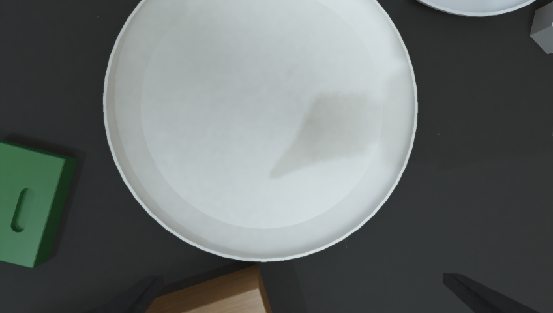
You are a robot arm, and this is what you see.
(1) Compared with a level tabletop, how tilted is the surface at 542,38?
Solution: 90°
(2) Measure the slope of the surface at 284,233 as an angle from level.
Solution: 21°
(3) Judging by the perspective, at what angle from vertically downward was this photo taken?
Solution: 5°
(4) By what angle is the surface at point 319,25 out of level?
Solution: 0°
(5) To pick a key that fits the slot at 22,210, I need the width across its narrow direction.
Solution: 0.8 cm
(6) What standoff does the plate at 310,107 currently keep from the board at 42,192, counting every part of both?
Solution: 2.7 cm
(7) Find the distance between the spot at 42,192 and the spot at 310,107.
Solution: 16.9 cm
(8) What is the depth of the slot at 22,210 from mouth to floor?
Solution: 0.4 cm
